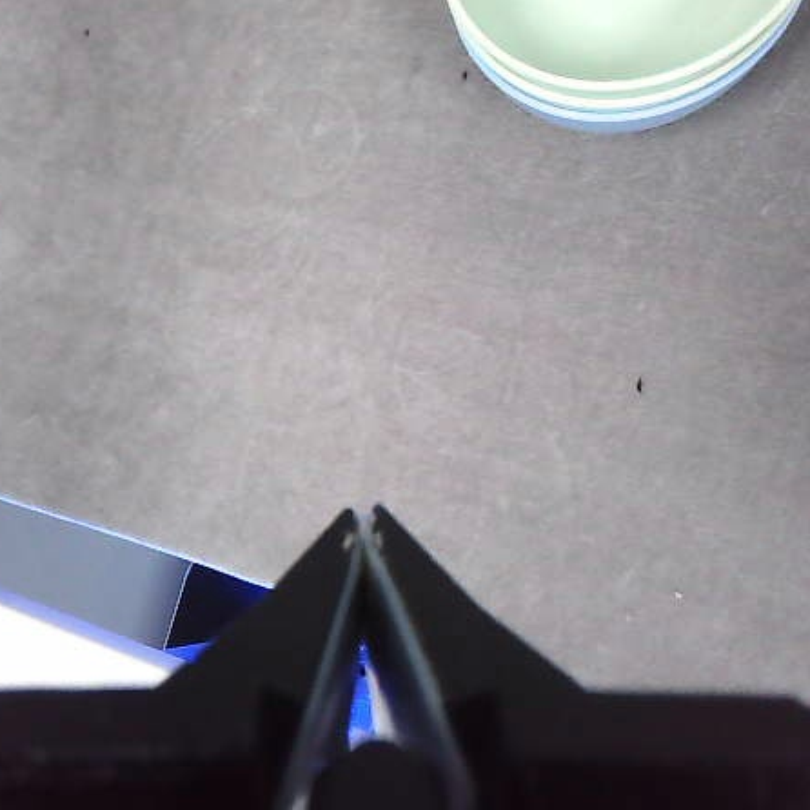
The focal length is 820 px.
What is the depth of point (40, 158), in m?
0.45
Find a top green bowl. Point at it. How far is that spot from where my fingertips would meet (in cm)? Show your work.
Where the fingertips would meet: pixel (364, 529), depth ≈ 13.4 cm
Top green bowl: pixel (591, 15), depth ≈ 37.0 cm
Forward = object depth − fingertip depth = 37.0 − 13.4 = 23.6 cm
Right of the fingertips ≈ 10.2 cm
Down from the fingertips ≈ -18.6 cm
Total distance = √(forward² + right² + down²) = √(23.6² + 10.2² + (-18.6)²) = 31.7 cm
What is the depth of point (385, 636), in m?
0.10
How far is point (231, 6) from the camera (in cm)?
42.8
